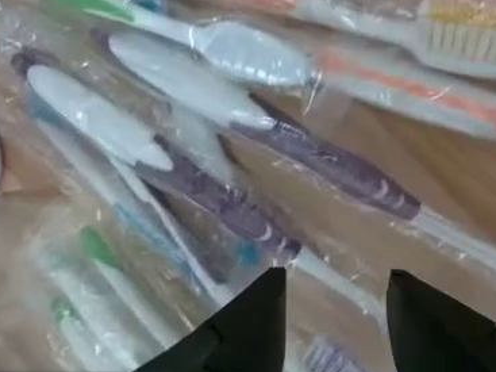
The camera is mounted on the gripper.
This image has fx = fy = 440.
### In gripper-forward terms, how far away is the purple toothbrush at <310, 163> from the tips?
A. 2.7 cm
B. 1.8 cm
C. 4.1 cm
C. 4.1 cm

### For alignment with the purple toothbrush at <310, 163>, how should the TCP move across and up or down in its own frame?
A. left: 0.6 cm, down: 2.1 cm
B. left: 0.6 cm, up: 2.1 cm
B. left: 0.6 cm, up: 2.1 cm

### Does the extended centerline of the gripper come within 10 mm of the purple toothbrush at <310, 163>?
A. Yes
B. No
B. No

